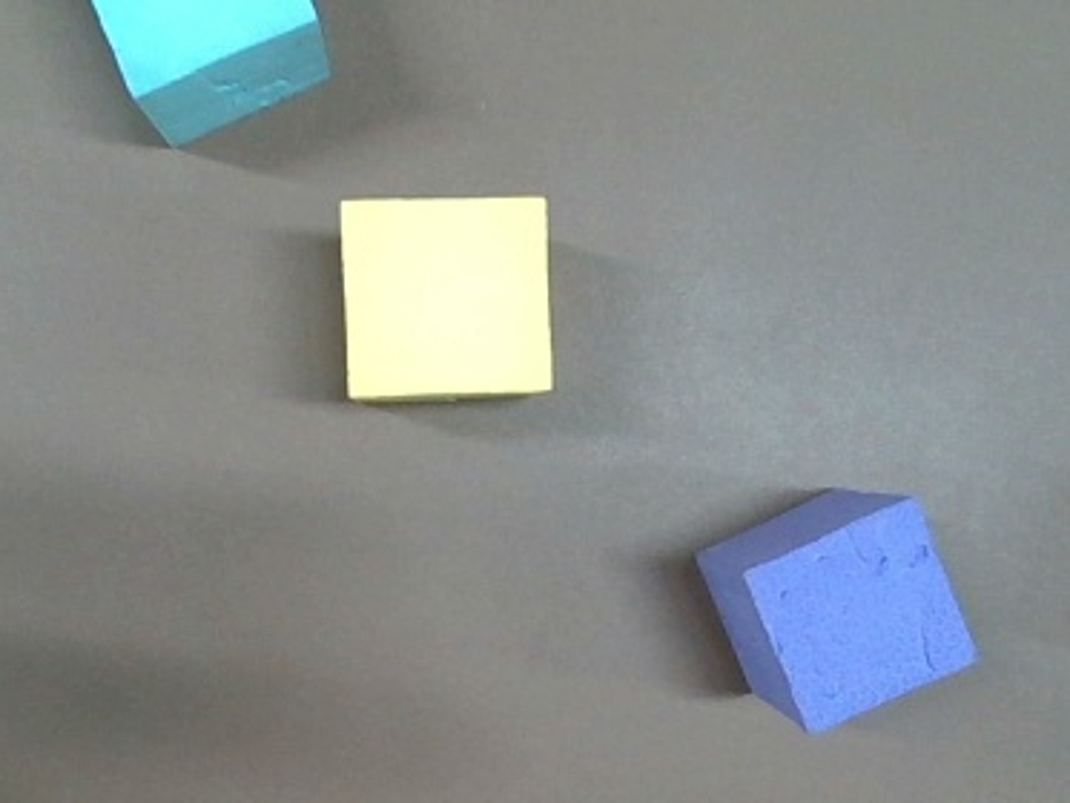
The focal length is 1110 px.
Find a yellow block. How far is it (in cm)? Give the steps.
Location: (446, 291)
Endpoints: (344, 301), (545, 294)
Span in pixels = √((545 - 344)² + (301 - 294)²) = 201 px
Physical span ≈ 6.2 cm
Distance from the camera = focal length · physical span / span in pixels = 1110 · 6.2 / 201 = 34.2 cm
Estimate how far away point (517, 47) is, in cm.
39.4
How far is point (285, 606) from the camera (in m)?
0.406
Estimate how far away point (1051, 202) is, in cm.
40.6
